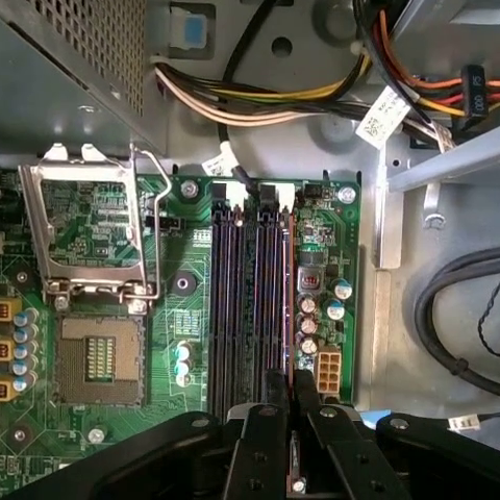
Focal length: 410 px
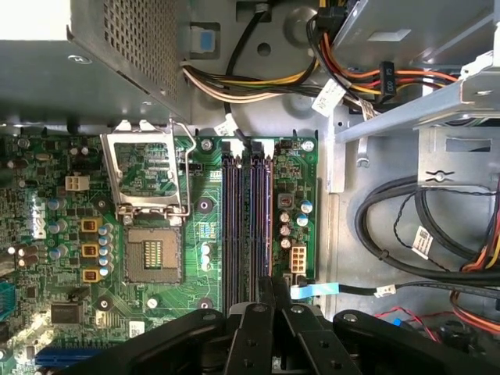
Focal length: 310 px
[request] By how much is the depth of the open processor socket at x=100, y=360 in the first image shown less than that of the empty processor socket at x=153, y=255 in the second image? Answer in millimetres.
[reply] 34 mm
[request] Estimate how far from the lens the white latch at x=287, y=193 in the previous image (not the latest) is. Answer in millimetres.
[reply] 172 mm
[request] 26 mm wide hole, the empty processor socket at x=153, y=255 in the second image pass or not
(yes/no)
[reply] no
